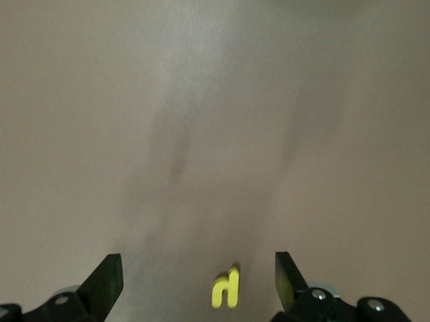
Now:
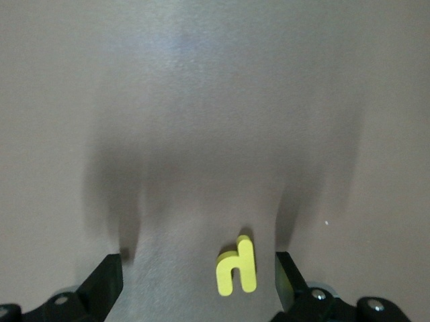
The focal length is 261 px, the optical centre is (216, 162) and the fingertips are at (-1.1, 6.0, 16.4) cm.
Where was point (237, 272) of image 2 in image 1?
[226, 293]
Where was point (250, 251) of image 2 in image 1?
[236, 279]
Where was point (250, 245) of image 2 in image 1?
[237, 275]
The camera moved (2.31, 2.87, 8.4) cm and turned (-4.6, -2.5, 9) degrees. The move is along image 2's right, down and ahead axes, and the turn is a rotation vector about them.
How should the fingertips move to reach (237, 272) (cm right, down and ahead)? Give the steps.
In image 1: (226, 293)
Lens distortion: small
Without the rotation = (226, 293) rotated by (4.6, 2.5, -9) degrees = (255, 264)
Parallax in x = 255 - 237 = 18 px
Pixels from centre = 255 - 216 = 39 px
Depth = (focal length * move right - pixels from centre * move ahead) / parallax = (261 * 2.31 - 39 * 8.4) / 18 = (602.91 - 327.6) / 18 = 275.31 / 18 = 15.3 cm
Right of the camera = (x - centre x) * depth / focal length = (237 - 216) * 15.3 / 261 = 1.2 cm
Down from the camera = (y - centre y) * depth / focal length = (272 - 162) * 15.3 / 261 = 6.4 cm
From the fingertips = (right, down, depth) - fingertips = (1.2, 6.4, 15.3) - (-1.1, 6.0, 16.4) = (2.3, 0.4, -1.1) cm
Between the fingers? maybe
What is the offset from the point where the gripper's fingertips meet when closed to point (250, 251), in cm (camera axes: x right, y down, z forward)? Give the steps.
In image 1: (236, 279)
Lens distortion: small
Without the rotation = (236, 279) rotated by (4.6, 2.5, -9) degrees = (263, 250)
Parallax in x = 263 - 250 = 13 px
Pixels from centre = 263 - 216 = 47 px
Depth = (focal length * move right - pixels from centre * move ahead) / parallax = (261 * 2.31 - 47 * 8.4) / 13 = (602.91 - 394.8) / 13 = 208.11 / 13 = 16.0 cm
Right of the camera = (x - centre x) * depth / focal length = (250 - 216) * 16.0 / 261 = 2.1 cm
Down from the camera = (y - centre y) * depth / focal length = (251 - 162) * 16.0 / 261 = 5.5 cm
From the fingertips = (right, down, depth) - fingertips = (2.1, 5.5, 16.0) - (-1.1, 6.0, 16.4) = (3.2, -0.5, -0.4) cm
Between the fingers? maybe
